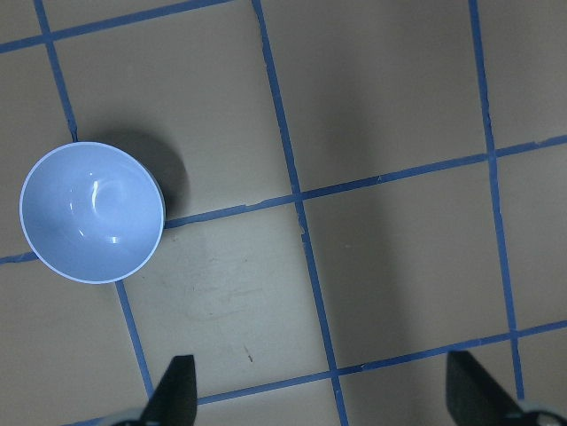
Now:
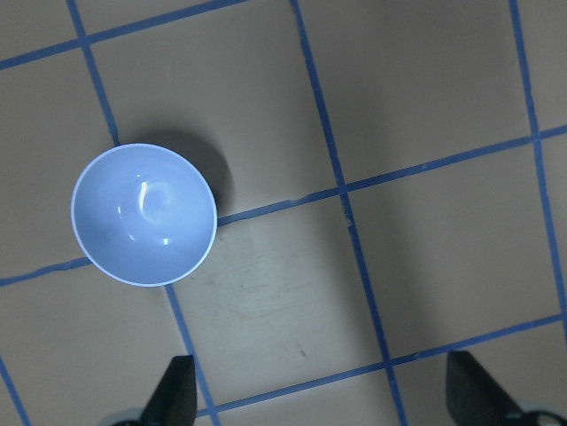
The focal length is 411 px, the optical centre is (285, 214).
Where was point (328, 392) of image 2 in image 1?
[275, 399]
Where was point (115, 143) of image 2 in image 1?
[73, 139]
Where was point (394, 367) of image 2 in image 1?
[340, 377]
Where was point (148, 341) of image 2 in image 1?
[97, 337]
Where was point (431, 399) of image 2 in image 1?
[377, 411]
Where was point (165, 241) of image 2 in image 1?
[114, 240]
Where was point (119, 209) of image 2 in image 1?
[71, 206]
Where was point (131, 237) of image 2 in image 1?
[82, 234]
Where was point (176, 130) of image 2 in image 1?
[134, 130]
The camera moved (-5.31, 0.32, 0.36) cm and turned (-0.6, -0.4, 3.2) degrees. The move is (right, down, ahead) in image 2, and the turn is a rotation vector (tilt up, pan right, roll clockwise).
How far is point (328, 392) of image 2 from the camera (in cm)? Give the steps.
In image 1: (275, 399)
Lens distortion: small
With the camera's turn undone = (275, 399) rotated by (0.6, 0.4, -3.2) degrees = (288, 394)
Shift in x = 288 - 328 = -40 px
Pixels from centre = 288 - 285 = 3 px
Depth = (focal length * move right - pixels from centre * move ahead) / shift = (411 * (-5.31) - 3 * 0.36) / (-40) = (-2182.41 - 1.08) / (-40) = -2183.49 / (-40) = 54.6 cm
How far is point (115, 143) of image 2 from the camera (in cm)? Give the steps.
In image 1: (73, 139)
Lens distortion: small
With the camera's turn undone = (73, 139) rotated by (0.6, 0.4, -3.2) degrees = (72, 147)
Shift in x = 72 - 115 = -43 px
Pixels from centre = 72 - 285 = -213 px
Depth = (focal length * move right - pixels from centre * move ahead) / shift = (411 * (-5.31) - (-213) * 0.36) / (-43) = (-2182.41 - (-76.68)) / (-43) = -2105.73 / (-43) = 49.0 cm
